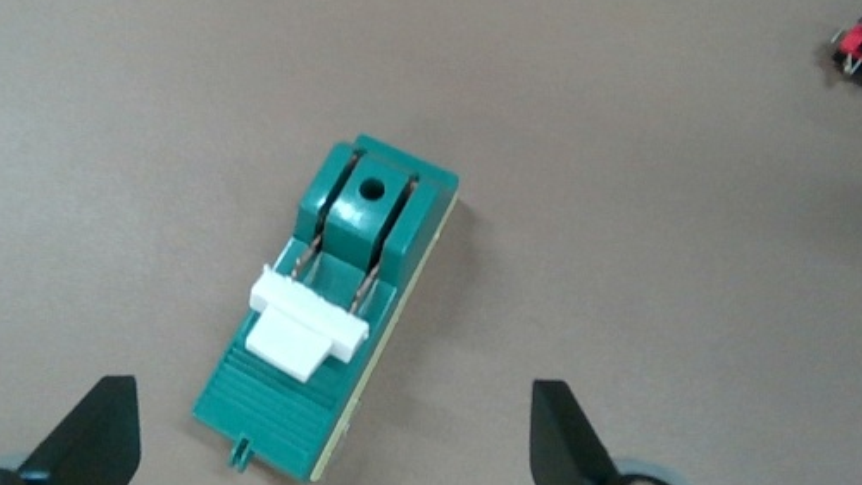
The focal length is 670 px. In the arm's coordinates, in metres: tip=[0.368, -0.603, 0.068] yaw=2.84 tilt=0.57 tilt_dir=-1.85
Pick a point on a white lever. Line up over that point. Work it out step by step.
White lever: pixel (307, 316)
Going straight down, the gripper lands at: (354, 446)
Error right in the picture: about -0.012 m
Error up in the picture: about 0.034 m
Picture right, in the arm's axes = (cos(yaw), sin(yaw)) = (cos(2.84), sin(2.84)) = (-0.955, 0.297)
Picture up, in the arm's axes = (-sin(yaw), cos(yaw)) = (-0.297, -0.955)
Move = error right * picture right + error up * picture up = -0.012 * (-0.955, 0.297) + 0.034 * (-0.297, -0.955) = (0.001, -0.036) m
Target = tip + move = (0.368, -0.603) + (0.001, -0.036) = (0.369, -0.639) m
Length of the move = sqrt(0.001^2 + (-0.036)^2) = 0.036 m
Already lined up (within 0.02 m)? 0.036 >= 0.02, so no
